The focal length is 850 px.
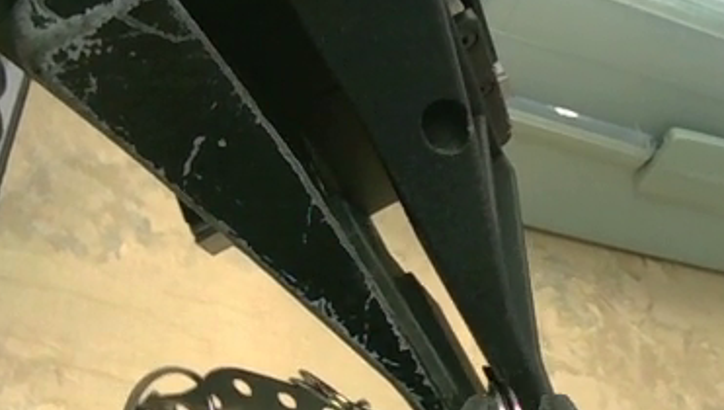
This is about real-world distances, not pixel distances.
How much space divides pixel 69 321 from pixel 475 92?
15.05 inches

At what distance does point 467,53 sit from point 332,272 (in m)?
0.054

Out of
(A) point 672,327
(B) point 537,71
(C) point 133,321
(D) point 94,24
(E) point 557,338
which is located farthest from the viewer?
(A) point 672,327

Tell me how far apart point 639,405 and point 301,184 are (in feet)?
1.543

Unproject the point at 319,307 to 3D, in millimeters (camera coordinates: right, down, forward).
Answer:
(-7, 17, 148)

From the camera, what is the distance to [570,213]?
2.007 ft

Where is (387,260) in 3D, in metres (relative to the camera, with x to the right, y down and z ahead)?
(0.005, 0.010, 0.154)

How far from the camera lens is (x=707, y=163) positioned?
1.797 ft

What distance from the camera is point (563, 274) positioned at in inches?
24.21

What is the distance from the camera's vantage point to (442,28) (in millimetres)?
129

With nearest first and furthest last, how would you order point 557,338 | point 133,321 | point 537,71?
point 133,321
point 537,71
point 557,338

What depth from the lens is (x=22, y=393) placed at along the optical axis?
1.477 feet

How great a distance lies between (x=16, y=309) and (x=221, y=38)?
0.386 metres

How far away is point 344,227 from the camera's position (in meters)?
0.145

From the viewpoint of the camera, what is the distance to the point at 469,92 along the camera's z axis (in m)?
0.152

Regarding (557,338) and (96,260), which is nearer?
(96,260)

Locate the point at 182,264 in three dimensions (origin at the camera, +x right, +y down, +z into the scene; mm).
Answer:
(-102, 36, 530)

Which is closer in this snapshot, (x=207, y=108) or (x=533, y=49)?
(x=207, y=108)

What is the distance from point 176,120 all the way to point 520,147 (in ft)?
1.480

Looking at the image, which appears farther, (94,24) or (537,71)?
(537,71)

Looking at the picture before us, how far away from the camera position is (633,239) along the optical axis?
628 millimetres

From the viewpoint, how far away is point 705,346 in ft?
1.980

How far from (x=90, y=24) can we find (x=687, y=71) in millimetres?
483
